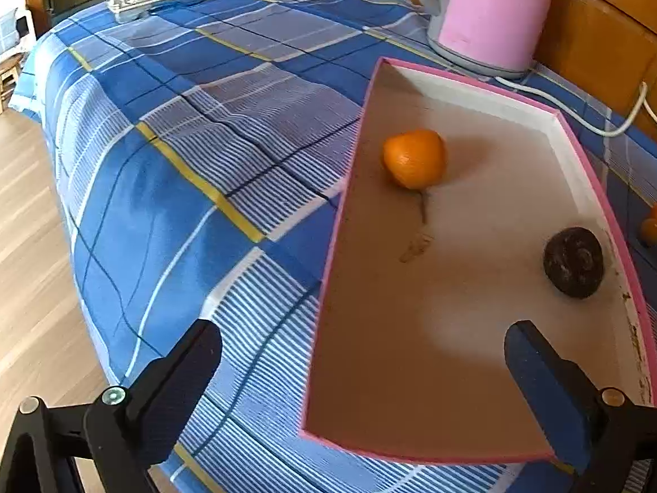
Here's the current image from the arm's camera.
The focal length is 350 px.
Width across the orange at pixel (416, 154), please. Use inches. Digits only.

1.5

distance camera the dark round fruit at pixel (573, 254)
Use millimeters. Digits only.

182

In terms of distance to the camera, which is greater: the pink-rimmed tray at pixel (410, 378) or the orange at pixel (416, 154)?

orange

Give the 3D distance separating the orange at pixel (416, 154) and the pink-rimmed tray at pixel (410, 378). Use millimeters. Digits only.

124

